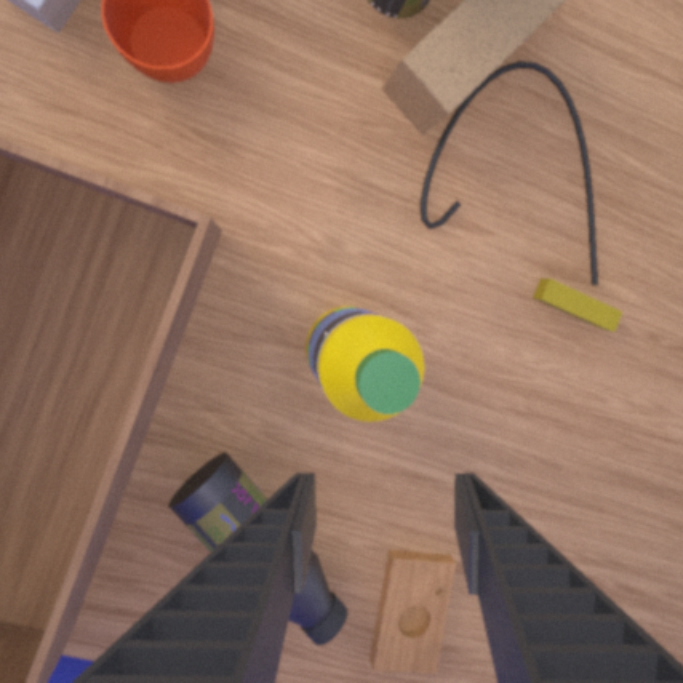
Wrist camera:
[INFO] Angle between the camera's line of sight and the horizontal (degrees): 79°
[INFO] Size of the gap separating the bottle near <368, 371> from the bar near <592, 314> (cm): 11.5 centimeters
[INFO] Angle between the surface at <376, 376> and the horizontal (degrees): 0°
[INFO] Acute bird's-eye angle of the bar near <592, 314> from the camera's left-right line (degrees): 23°
